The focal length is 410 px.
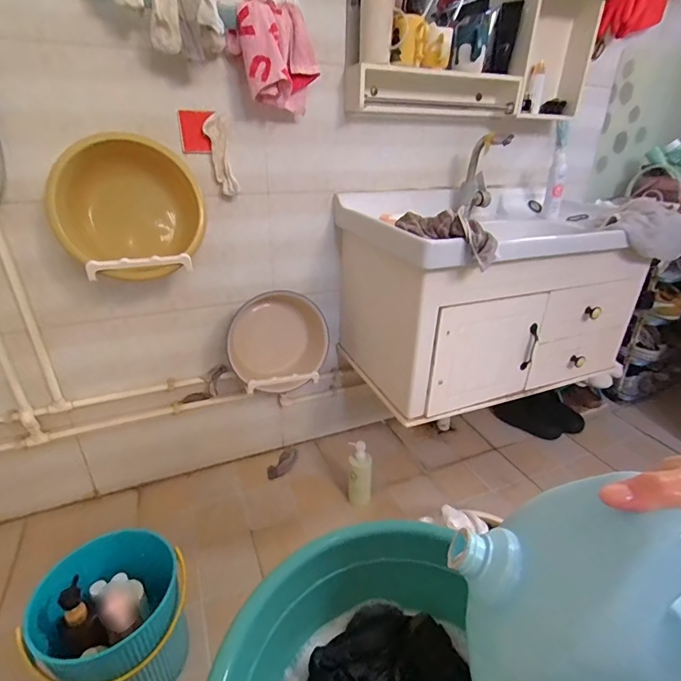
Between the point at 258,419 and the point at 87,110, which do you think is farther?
the point at 258,419

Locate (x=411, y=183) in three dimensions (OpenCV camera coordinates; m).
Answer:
(0.219, -0.488, 1.272)

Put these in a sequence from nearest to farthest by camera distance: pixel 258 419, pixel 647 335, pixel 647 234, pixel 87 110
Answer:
pixel 87 110 → pixel 647 234 → pixel 258 419 → pixel 647 335

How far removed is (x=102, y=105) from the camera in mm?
906

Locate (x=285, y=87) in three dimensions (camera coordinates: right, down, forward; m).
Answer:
(-0.121, -0.554, 0.898)

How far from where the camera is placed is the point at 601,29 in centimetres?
122.1

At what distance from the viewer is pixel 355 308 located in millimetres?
1233

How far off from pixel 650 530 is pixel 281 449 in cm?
131.0

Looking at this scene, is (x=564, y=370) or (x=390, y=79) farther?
(x=564, y=370)

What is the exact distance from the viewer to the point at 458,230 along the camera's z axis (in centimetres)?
82.8

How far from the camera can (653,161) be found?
59.28 inches

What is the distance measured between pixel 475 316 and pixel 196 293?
2.444ft

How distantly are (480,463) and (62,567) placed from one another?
1.233 metres

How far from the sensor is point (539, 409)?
1599 mm

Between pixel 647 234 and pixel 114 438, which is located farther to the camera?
pixel 114 438

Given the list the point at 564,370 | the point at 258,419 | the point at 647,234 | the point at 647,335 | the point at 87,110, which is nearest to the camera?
the point at 87,110

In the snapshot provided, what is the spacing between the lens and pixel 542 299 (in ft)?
3.400

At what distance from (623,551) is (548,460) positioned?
1.384m

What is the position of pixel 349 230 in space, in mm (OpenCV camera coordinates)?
(24, -294, 1096)

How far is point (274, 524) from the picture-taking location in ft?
3.995

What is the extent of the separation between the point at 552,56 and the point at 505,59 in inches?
5.57

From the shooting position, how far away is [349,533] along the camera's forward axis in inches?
22.46

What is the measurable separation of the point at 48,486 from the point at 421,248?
1.278 meters
